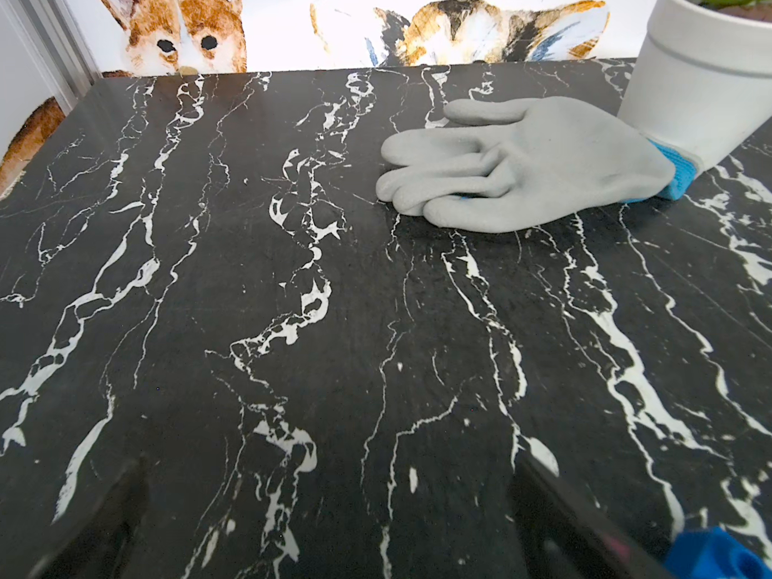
Q: Is the gripper's horizontal pixel coordinate larger or smaller than the blue lego brick at (723, 572)'s, when x is measured from the left edge of the camera image?
A: smaller
Q: Quick one, camera's view: which side of the grey glove is closer to the gripper, left or right?
A: left
Q: If the items were numbered upward starting from the bottom of the picture, which of the grey glove or the blue lego brick at (723, 572) gets the smaller number?
A: the blue lego brick
Q: Flicking between left and right images of a stereo camera here, which would appear to jump less: the blue lego brick at (723, 572) or the grey glove?
A: the grey glove
Q: Would an on-camera flash light the blue lego brick at (723, 572) more strongly than the grey glove?
A: yes
Q: Is a left pan the correct fix for the grey glove being off-centre?
A: no
